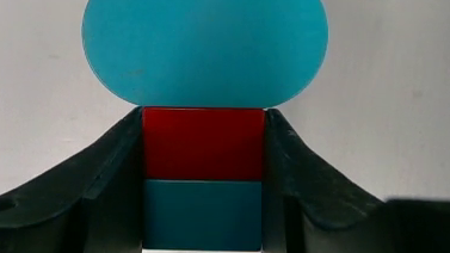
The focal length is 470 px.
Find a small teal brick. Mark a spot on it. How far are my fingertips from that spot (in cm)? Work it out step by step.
Where the fingertips would meet: at (201, 120), depth: about 14.9 cm
Small teal brick: at (190, 215), depth: about 11.9 cm
Forward = object depth - fingertip depth = 11.9 - 14.9 = -3.0 cm
Right of the fingertips: about -0.2 cm
Down from the fingertips: about 2.1 cm
Distance = sqrt(forward^2 + right^2 + down^2) = sqrt((-3.0)^2 + (-0.2)^2 + 2.1^2) = 3.7 cm
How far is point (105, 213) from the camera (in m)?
0.089
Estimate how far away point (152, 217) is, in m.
0.119
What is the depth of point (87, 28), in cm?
11.3
